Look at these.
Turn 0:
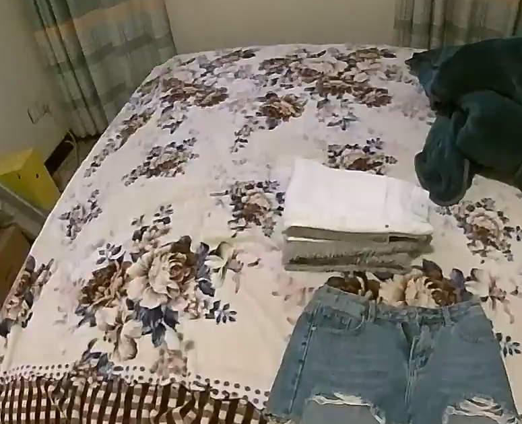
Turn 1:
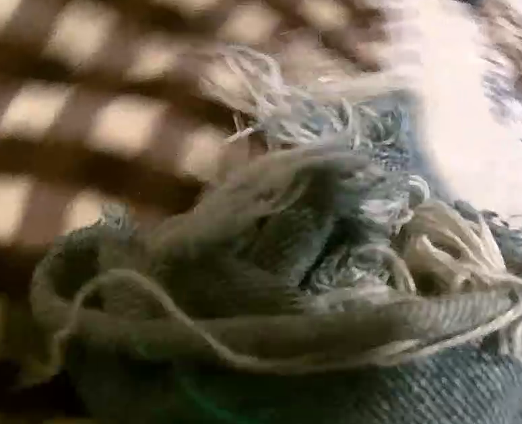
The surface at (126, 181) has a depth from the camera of 13.3 cm.
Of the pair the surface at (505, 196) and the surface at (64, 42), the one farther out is the surface at (505, 196).
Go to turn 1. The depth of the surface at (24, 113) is 11.6 cm.
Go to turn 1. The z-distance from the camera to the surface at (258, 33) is 18.0 cm.
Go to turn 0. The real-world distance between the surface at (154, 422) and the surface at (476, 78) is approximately 112.0 cm.
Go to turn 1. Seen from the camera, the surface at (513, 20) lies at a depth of 54.0 cm.
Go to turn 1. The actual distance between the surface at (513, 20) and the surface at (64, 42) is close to 68.0 cm.
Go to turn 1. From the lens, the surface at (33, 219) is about 11.2 cm away.
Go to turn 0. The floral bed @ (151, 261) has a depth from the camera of 95.8 cm.
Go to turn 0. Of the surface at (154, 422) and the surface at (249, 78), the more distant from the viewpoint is the surface at (249, 78).
